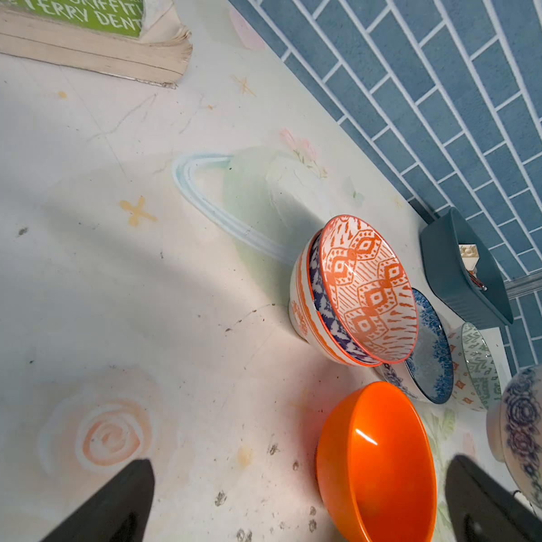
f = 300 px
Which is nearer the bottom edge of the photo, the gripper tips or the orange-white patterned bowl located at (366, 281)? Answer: the gripper tips
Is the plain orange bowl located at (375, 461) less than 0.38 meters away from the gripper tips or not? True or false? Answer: true
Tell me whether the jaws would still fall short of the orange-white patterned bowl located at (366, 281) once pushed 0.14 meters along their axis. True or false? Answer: true
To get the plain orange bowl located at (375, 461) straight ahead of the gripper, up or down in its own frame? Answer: down
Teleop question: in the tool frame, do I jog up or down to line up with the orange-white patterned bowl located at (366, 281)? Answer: down
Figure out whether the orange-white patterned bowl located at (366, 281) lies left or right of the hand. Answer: right
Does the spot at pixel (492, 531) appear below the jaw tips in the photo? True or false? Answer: true
